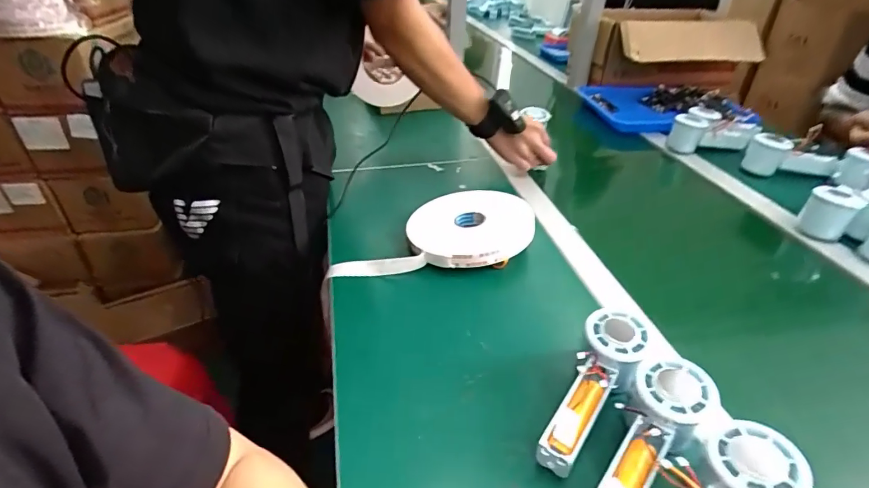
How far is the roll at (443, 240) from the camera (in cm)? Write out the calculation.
Edges: (331, 265), (525, 248)
Real span ≈ 25.4 cm
Span in the image = sqrt((525 - 331)^2 + (265 - 248)^2) = 195 px
Focal length ≈ 440 px
Distance = focal length * real span / span in the image = 440 * 25.4 / 195 = 57.3 cm
